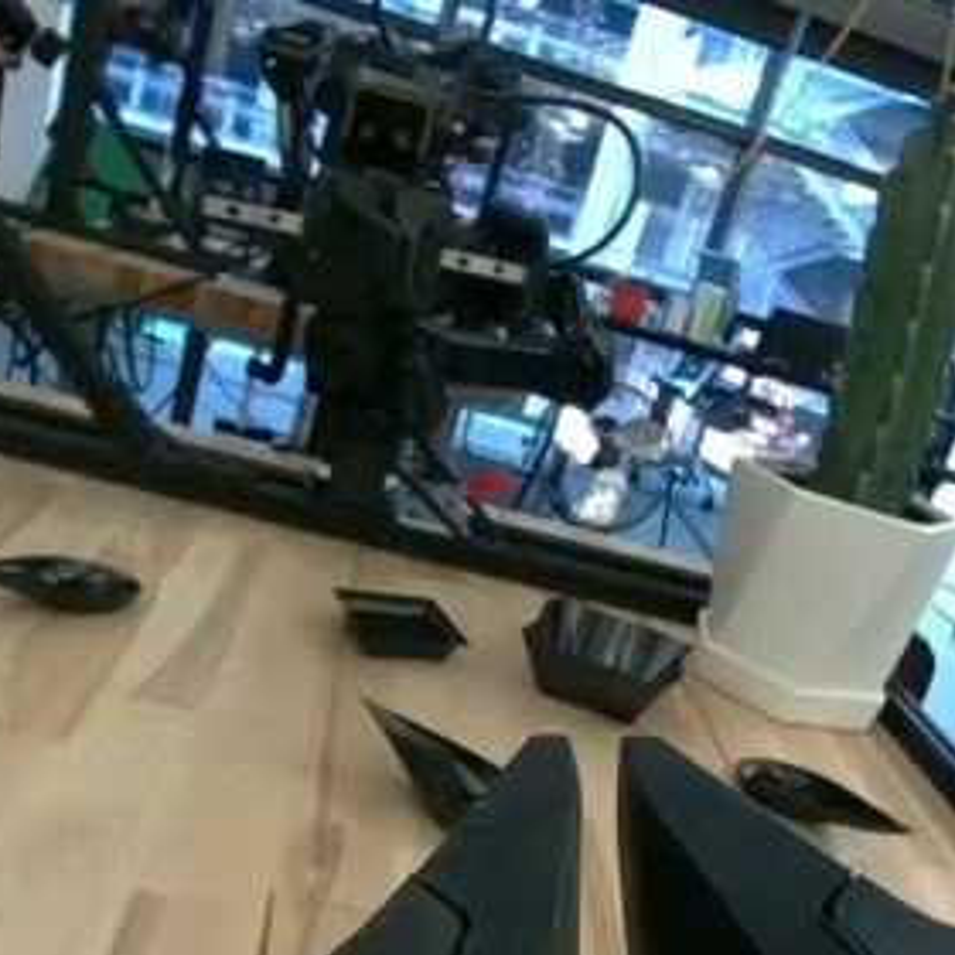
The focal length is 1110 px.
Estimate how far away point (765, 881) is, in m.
0.074
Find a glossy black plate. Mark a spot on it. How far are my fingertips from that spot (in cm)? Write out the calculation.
Where the fingertips would meet: pixel (625, 796), depth ≈ 10.9 cm
Glossy black plate: pixel (789, 782), depth ≈ 56.6 cm
Ahead = object depth - fingertip depth = 56.6 - 10.9 = 45.7 cm
Right of the fingertips ≈ 12.8 cm
Down from the fingertips ≈ 7.1 cm
Total distance = sqrt(ahead^2 + right^2 + down^2) = sqrt(45.7^2 + 12.8^2 + 7.1^2) = 48.0 cm
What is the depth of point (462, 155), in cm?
58.5
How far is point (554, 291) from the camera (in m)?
0.613
